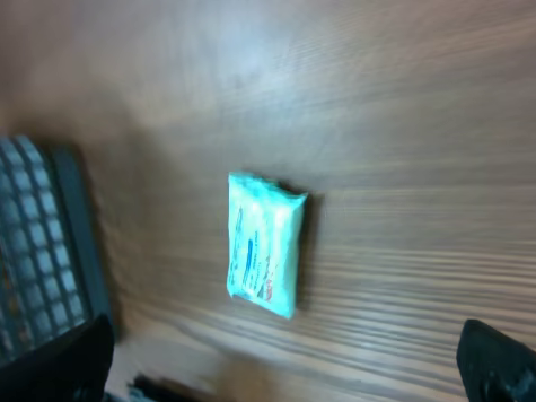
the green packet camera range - 12.3 in.
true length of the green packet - 4.4 in.
